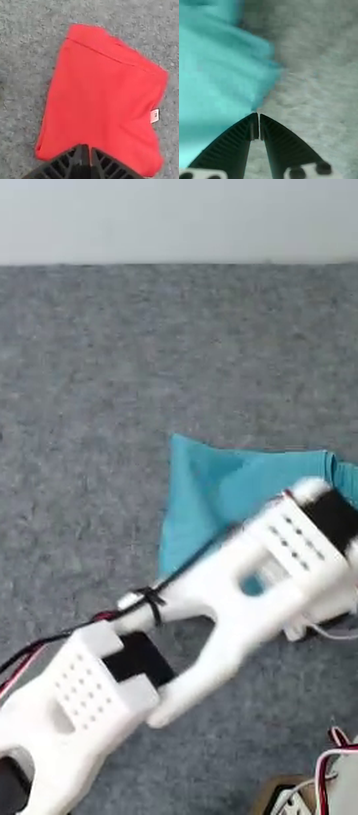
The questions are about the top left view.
Depth to the point at [135, 163], please. Roughly is fine. Answer in a sentence.
Answer: From the look of it, the point at [135, 163] is 0.33 m from the camera.
What distance separates the point at [58, 26] from the red shirt at [101, 93]? Roughly is fine. Answer in a sentence.
Answer: The estimated distance from the red shirt at [101, 93] to the point at [58, 26] is 0.11 m.
How far do you reckon the point at [19, 146] is from the point at [66, 18]? Roughly is fine. Answer in a sentence.
Answer: From the point at [19, 146] to the point at [66, 18] it is 0.18 m.
Estimate the camera's range to the red shirt at [101, 93]. Roughly is fine. Answer in a sentence.
Answer: From the lens, the red shirt at [101, 93] is about 0.35 m away.
Which is closer to the camera if you compare the point at [66, 18] and the point at [19, 146]? Answer in a sentence.
Answer: Of the two, the point at [66, 18] and the point at [19, 146], the one nearest the camera is the point at [19, 146].
how far between the point at [135, 163] and the point at [41, 119]
Roughly is fine. Reply in plain English.
Answer: Straight-line distance, the point at [135, 163] to the point at [41, 119]: 0.11 m.
